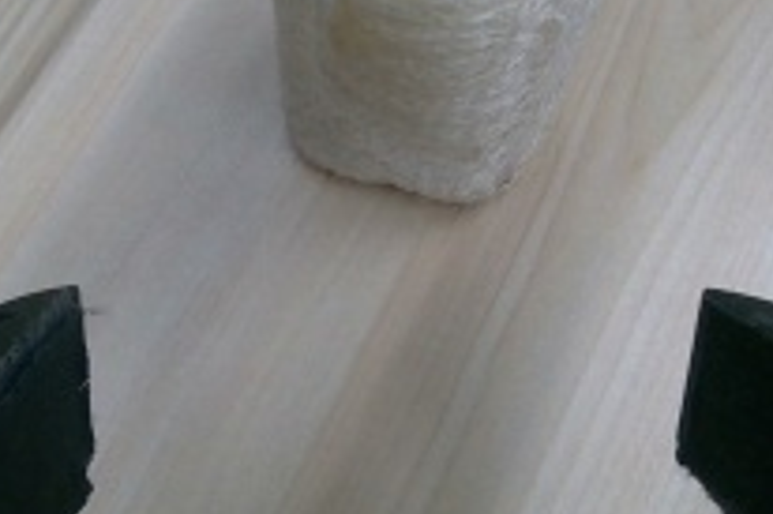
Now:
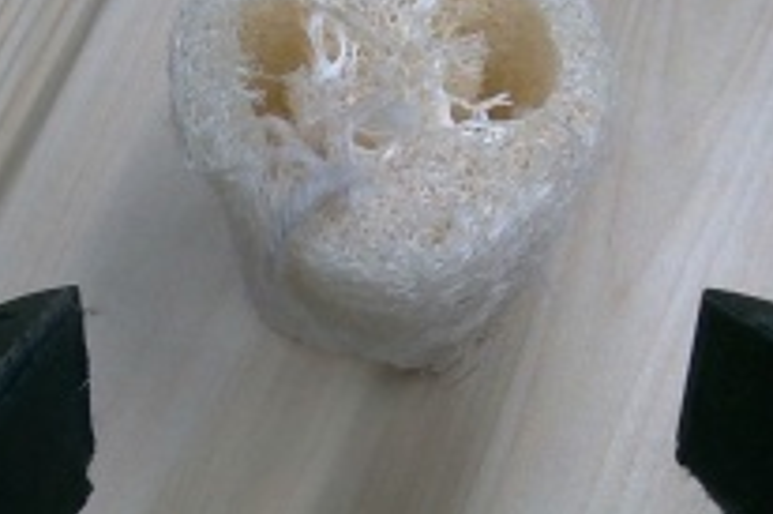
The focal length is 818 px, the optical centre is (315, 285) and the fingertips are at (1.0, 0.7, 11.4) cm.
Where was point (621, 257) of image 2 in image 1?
[638, 132]
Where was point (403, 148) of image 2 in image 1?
out of view
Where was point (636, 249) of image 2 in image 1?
[653, 128]
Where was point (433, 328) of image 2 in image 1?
[461, 99]
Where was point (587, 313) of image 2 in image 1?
[604, 179]
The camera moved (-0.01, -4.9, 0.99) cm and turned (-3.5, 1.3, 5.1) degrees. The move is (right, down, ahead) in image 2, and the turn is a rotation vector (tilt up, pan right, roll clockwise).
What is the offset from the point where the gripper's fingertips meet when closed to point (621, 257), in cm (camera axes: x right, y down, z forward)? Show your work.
Match in image 1: (638, 132)
Lens distortion: small
Corrected for the turn = (638, 132) rotated by (3.5, -1.3, -5.1) degrees = (604, 54)
Shift in y = 54 - 257 = -203 px
Pixels from centre = 54 - 285 = -231 px
Depth = (focal length * move down - pixels from centre * move ahead) / shift = (818 * (-4.9) - (-231) * 0.99) / (-203) = (-4008.2 - (-228.69)) / (-203) = -3779.51 / (-203) = 18.6 cm
Right of the camera = (x - centre x) * depth / focal length = (621 - 315) * 18.6 / 818 = 7.0 cm
Down from the camera = (y - centre y) * depth / focal length = (257 - 285) * 18.6 / 818 = -0.6 cm
Offset = (right, down, depth) - fingertips = (7.0, -0.6, 18.6) - (1.0, 0.7, 11.4) = (6.0, -1.3, 7.2) cm
Between the fingers? no
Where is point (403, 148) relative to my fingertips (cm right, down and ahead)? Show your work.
Match in image 1: out of view, so can't triangulate
Estimated depth: about 10.5 cm
Right of the camera = (x - centre x) * depth / focal length = (403 - 315) * 10.5 / 818 = 1.1 cm
Down from the camera = (y - centre y) * depth / focal length = (148 - 285) * 10.5 / 818 = -1.8 cm
Offset = (right, down, depth) - fingertips = (1.1, -1.8, 10.5) - (1.0, 0.7, 11.4) = (0.1, -2.5, -0.9) cm
Between the fingers? no
